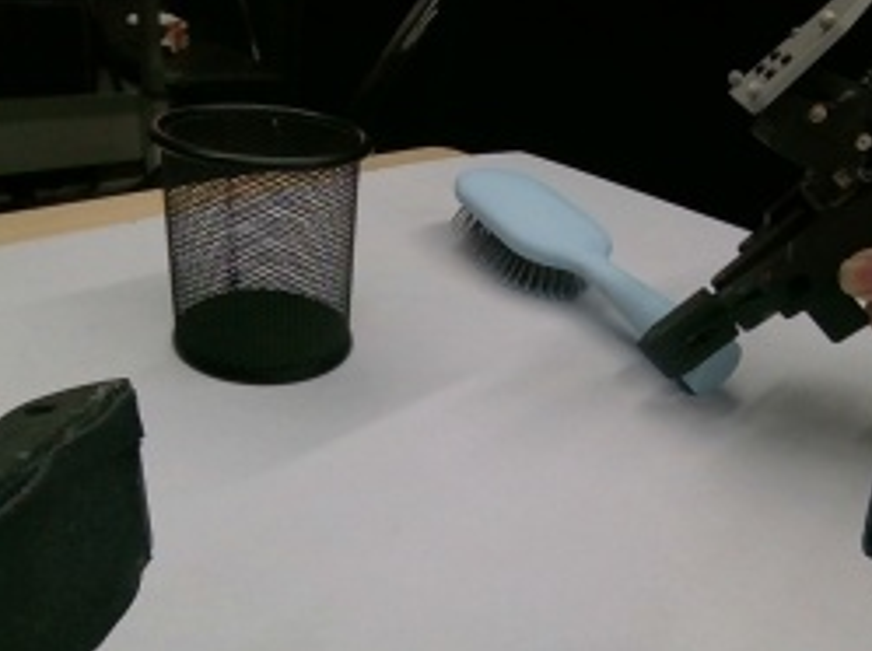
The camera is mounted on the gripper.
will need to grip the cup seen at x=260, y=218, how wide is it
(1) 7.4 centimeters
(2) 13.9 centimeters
1
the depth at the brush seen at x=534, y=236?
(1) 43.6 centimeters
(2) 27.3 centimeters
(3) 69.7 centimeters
1
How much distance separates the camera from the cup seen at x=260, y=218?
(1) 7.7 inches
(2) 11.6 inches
2
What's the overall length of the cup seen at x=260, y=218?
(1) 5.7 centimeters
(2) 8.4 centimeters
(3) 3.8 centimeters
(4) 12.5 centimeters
4
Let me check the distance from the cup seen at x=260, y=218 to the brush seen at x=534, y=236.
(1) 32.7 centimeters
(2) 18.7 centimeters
2
